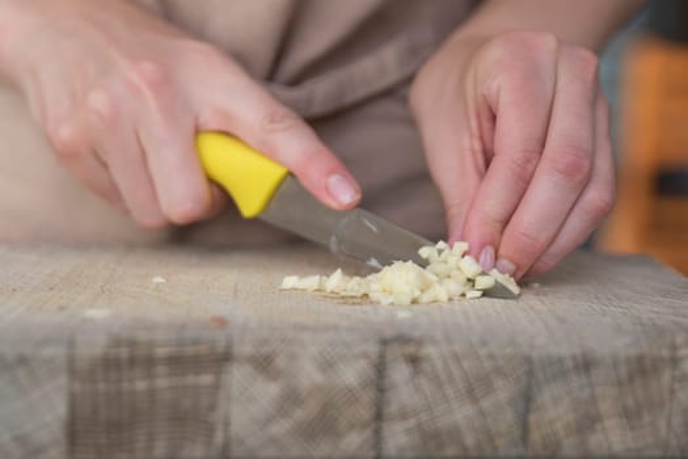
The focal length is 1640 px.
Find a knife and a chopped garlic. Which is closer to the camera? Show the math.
Knife: pixel (304, 209), depth ≈ 63.2 cm
Chopped garlic: pixel (413, 278), depth ≈ 57.4 cm
Depths: 57.4 < 63.2
Closer: chopped garlic
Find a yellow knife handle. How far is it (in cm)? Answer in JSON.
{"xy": [240, 171], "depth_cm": 63.1}
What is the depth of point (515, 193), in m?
0.616
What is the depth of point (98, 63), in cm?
64.2
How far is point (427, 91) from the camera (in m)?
0.701
